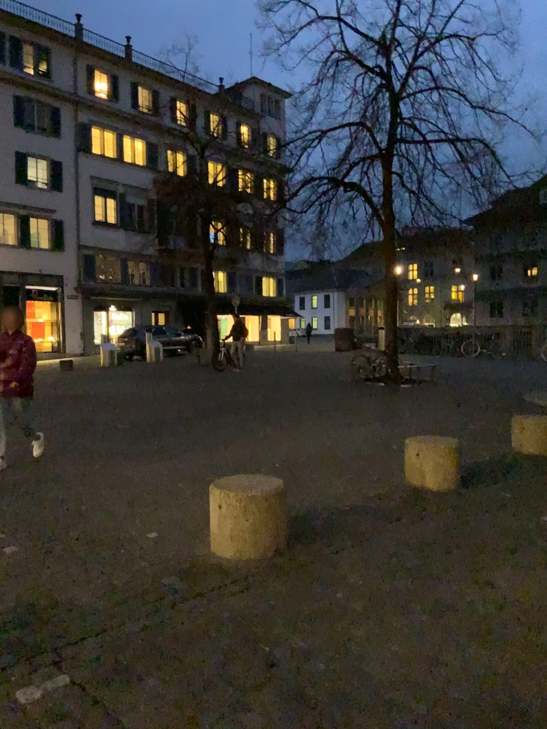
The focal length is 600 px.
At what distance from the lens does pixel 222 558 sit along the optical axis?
3615mm

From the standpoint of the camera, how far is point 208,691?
90.2 inches

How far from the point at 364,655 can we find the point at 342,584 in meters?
0.72

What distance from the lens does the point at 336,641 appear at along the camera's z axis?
2686mm

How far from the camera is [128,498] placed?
4.82m

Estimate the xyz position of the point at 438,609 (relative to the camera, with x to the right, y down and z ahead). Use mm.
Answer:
(825, 1255, 3000)

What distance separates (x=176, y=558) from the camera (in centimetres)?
362

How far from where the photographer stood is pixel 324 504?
4777 mm

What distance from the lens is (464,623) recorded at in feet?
9.38

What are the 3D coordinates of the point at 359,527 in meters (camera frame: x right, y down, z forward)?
(0.60, 1.19, 4.22)

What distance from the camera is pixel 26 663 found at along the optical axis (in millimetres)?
2469

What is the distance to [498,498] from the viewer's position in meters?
4.91

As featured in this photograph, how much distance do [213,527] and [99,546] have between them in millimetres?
740

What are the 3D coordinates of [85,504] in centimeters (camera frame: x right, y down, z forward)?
(-144, 114, 465)

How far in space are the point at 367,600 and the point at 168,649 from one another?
1.05 metres
